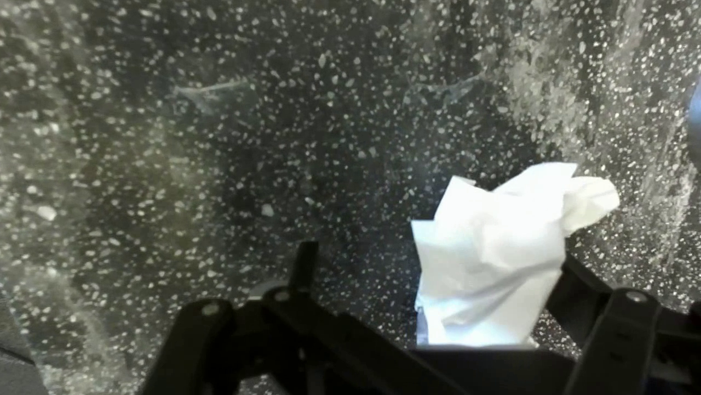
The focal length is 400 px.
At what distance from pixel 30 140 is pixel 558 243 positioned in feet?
0.57

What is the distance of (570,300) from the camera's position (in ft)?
0.45

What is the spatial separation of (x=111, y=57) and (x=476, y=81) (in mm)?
124

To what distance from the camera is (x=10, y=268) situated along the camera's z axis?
14.1 centimetres

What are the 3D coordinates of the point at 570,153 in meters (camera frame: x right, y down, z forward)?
(0.093, -0.020, 0.172)

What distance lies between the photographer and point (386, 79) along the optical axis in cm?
14.4

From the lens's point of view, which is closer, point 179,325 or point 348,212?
point 179,325

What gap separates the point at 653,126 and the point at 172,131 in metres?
0.20

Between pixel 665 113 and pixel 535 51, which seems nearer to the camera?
pixel 535 51

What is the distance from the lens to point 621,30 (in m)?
0.15

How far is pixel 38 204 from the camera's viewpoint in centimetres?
13.5

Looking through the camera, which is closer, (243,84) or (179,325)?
(179,325)

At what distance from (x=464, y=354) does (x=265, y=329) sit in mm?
52

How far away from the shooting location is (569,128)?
0.17 metres

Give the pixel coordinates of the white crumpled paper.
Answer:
(492, 258)

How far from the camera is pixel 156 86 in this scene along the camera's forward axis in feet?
0.42

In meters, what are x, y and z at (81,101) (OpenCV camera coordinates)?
(-0.085, -0.031, 0.126)

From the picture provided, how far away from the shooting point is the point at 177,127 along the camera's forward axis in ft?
0.44
